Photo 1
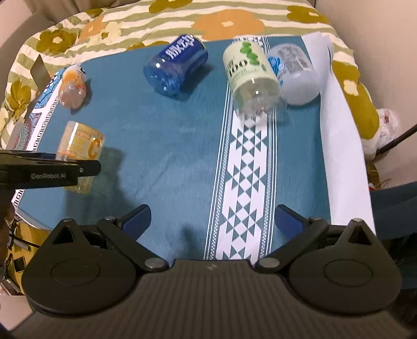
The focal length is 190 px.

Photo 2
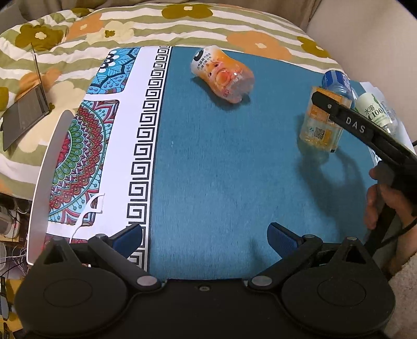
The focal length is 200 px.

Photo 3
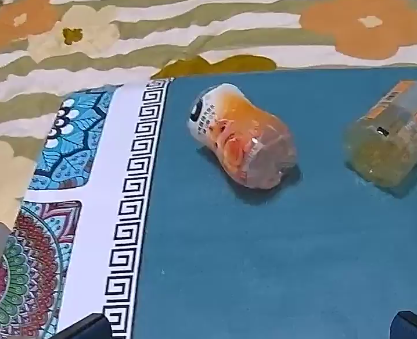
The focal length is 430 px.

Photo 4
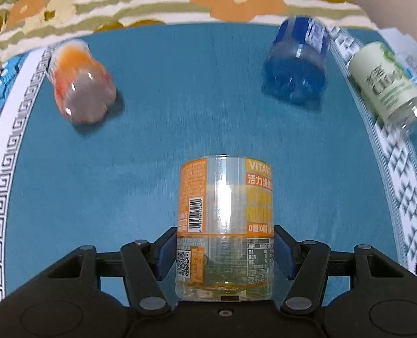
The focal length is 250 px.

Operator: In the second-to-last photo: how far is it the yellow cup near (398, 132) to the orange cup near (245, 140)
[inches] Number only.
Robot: 5
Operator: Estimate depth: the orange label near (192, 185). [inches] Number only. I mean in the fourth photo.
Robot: 5
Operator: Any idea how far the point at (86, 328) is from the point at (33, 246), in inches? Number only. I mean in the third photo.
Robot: 10
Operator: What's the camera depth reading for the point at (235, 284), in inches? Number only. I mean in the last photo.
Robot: 4
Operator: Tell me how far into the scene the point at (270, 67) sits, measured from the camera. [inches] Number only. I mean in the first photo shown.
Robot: 8
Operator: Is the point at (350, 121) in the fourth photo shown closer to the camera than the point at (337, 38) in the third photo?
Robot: Yes
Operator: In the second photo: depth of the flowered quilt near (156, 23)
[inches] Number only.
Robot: 26
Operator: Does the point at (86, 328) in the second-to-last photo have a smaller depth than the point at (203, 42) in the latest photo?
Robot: Yes
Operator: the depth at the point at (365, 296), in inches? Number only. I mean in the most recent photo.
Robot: 2
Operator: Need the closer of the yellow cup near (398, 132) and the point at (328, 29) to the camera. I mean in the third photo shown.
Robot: yellow cup near (398, 132)
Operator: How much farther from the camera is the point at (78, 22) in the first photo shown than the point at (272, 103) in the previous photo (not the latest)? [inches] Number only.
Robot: 19
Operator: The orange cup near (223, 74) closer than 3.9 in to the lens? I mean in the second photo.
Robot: No
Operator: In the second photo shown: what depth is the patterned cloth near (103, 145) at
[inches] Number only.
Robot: 9
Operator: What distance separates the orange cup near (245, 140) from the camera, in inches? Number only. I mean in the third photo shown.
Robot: 13
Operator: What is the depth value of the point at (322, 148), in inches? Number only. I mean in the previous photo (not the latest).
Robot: 15
